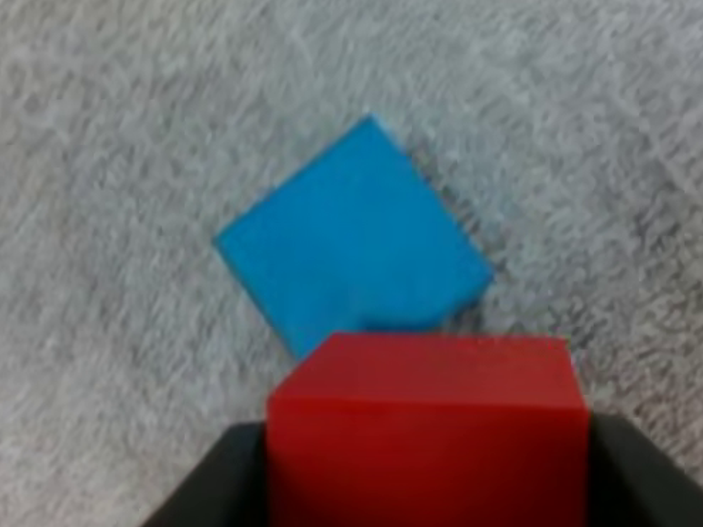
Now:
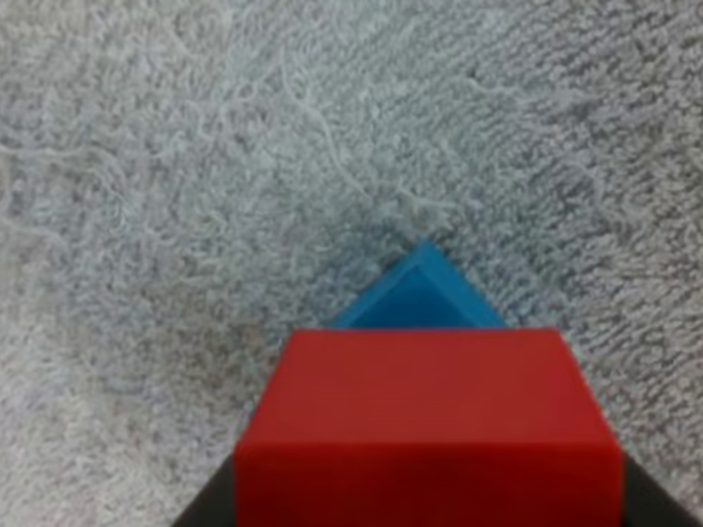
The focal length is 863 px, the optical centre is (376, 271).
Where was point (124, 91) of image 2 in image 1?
[139, 20]
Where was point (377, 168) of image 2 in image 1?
[347, 97]
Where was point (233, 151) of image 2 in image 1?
[225, 75]
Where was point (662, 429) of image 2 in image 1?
[585, 344]
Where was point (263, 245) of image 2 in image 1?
[242, 156]
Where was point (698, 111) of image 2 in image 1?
[621, 68]
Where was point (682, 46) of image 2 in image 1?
[608, 15]
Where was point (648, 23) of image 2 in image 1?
out of view
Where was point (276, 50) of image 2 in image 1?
out of view
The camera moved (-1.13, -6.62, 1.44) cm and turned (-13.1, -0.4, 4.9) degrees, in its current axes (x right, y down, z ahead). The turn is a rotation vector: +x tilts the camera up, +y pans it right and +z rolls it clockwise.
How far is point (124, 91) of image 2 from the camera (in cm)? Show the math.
Match in image 1: (139, 20)
Lens distortion: small
With the camera's turn undone = (139, 20) rotated by (13.1, 0.4, -4.9) degrees = (91, -188)
Parallax in y = -188 - 91 = -279 px
Pixels from centre = -188 - 271 = -459 px
Depth = (focal length * move down - pixels from centre * move ahead) / parallax = (863 * (-6.62) - (-459) * 1.44) / (-279) = (-5713.06 - (-660.96)) / (-279) = -5052.1 / (-279) = 18.1 cm
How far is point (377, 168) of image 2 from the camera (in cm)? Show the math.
Match in image 1: (347, 97)
Lens distortion: small
With the camera's turn undone = (347, 97) rotated by (13.1, 0.4, -4.9) degrees = (326, -119)
Parallax in y = -119 - 168 = -287 px
Pixels from centre = -119 - 271 = -390 px
Depth = (focal length * move down - pixels from centre * move ahead) / parallax = (863 * (-6.62) - (-390) * 1.44) / (-287) = (-5713.06 - (-561.6)) / (-287) = -5151.46 / (-287) = 17.9 cm
